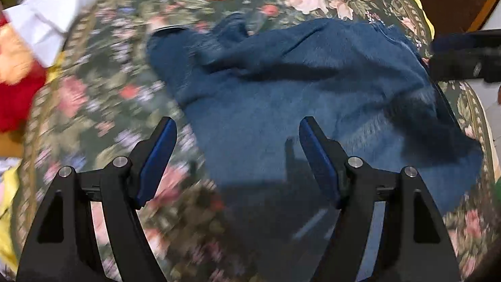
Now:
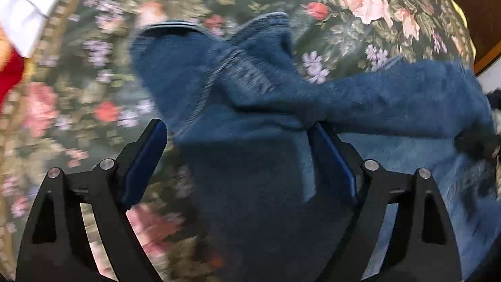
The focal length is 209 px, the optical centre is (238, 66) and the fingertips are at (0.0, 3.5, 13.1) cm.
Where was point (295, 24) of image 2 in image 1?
[254, 21]
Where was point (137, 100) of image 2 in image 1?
[152, 82]
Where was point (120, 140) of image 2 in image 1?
[139, 110]
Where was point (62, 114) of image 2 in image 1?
[92, 98]
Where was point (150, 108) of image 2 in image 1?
[161, 86]
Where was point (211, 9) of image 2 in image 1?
[198, 18]
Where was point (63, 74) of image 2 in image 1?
[92, 69]
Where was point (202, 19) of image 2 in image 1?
[192, 25]
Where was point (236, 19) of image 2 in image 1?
[215, 22]
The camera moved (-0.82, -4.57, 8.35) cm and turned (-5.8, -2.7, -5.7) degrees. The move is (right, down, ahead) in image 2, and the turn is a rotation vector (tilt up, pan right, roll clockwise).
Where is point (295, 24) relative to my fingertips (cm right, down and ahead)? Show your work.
Match in image 1: (254, 21)
Lens distortion: small
Corrected for the turn = (254, 21) rotated by (5.8, 2.7, 5.7) degrees = (270, 0)
Disparity in x = 270 - 295 = -25 px
Pixels from centre = 270 - 238 = 32 px
Depth = (focal length × move right - pixels from centre × move ahead) / disparity = (209 × (-0.82) - 32 × 8.35) / (-25) = (-171.38 - 267.2) / (-25) = -438.58 / (-25) = 17.5 cm
Right of the camera ≈ 5.0 cm
Down from the camera ≈ -3.6 cm
From the fingertips = (right, down, depth) - fingertips = (5.0, -3.6, 17.5) - (0.0, 3.5, 13.1) = (5.0, -7.1, 4.4) cm
Between the fingers? no
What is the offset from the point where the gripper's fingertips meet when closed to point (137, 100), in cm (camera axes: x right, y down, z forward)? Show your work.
Match in image 1: (152, 82)
Lens distortion: too large to triangulate
Estimated depth ≈ 16.6 cm
Right of the camera ≈ -8.8 cm
Down from the camera ≈ 3.0 cm
From the fingertips = (right, down, depth) - fingertips = (-8.8, 3.0, 16.6) - (0.0, 3.5, 13.1) = (-8.8, -0.5, 3.5) cm
Between the fingers? no
